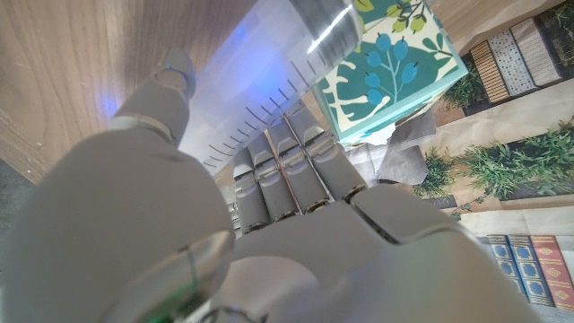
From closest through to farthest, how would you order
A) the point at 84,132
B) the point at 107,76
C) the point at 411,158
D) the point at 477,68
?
the point at 107,76, the point at 84,132, the point at 477,68, the point at 411,158

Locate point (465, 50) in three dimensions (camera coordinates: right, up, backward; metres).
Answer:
(0.404, 0.234, -0.442)

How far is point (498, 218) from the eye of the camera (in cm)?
44.5

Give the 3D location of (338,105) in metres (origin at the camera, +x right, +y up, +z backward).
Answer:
(0.053, 0.053, -0.190)

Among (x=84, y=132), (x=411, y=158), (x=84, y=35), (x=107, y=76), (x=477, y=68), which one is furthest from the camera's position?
(x=411, y=158)

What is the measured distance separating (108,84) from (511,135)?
667 millimetres

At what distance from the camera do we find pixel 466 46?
0.44m

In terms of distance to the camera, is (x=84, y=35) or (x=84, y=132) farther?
(x=84, y=132)

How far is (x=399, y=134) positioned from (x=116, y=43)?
633 millimetres

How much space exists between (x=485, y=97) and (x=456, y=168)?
14.9 cm

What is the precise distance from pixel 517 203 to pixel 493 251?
116 mm

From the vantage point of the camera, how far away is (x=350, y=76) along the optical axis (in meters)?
0.19

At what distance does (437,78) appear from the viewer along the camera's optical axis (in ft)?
0.54

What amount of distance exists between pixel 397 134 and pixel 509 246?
1.081 feet

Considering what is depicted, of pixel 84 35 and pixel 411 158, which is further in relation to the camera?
pixel 411 158

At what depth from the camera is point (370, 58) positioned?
179 millimetres

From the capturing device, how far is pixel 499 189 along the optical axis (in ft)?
1.43

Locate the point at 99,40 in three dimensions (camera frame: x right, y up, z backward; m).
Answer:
(-0.141, 0.089, -0.155)

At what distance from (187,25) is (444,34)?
21.0 centimetres

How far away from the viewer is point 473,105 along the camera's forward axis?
0.44 meters

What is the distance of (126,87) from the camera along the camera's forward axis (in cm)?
20.2

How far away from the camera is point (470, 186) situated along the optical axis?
1.533ft

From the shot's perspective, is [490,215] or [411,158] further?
[411,158]
